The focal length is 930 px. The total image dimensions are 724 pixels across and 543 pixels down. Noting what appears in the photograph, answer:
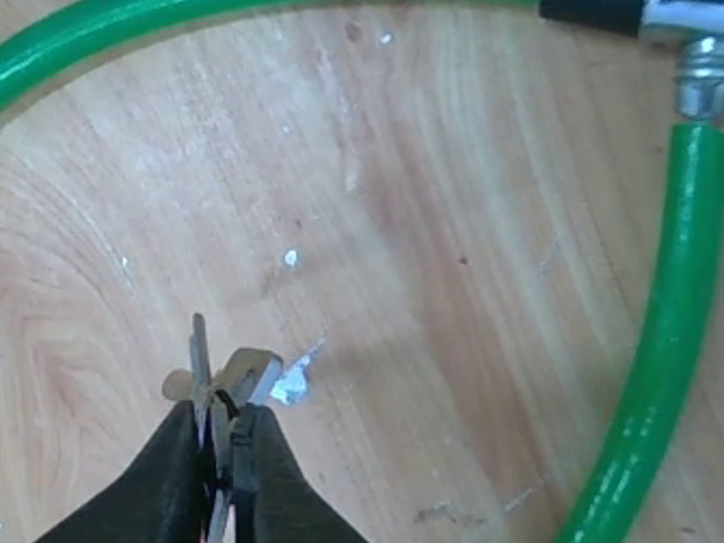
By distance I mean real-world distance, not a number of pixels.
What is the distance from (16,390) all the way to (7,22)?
0.289ft

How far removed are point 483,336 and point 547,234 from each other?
0.084 feet

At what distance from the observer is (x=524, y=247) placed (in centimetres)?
20.2

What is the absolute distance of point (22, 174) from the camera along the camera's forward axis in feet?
0.71

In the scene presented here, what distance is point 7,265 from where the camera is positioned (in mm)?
218

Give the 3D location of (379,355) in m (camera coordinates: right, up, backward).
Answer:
(0.003, -0.019, -0.208)

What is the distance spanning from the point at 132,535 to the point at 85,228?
13.8 cm

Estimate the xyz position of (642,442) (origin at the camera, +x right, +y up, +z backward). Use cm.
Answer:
(5.6, -3.5, -19.3)

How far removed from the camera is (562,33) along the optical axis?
0.649ft

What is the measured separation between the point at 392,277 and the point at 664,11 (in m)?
0.07

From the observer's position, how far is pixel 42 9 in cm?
21.2

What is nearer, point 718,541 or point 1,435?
point 718,541

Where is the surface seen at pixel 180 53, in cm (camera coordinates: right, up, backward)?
(-4.1, 4.9, -20.8)

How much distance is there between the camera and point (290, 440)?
0.696 feet

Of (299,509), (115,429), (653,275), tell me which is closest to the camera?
(299,509)

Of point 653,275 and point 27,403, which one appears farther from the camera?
point 27,403

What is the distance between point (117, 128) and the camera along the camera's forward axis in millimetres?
212

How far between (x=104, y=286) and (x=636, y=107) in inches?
4.85

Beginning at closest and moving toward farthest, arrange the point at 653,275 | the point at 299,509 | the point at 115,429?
the point at 299,509 → the point at 653,275 → the point at 115,429

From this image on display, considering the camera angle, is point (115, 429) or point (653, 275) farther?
point (115, 429)

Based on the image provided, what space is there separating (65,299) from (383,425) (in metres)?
0.08

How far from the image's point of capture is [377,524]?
0.692ft

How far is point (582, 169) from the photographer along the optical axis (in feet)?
0.65
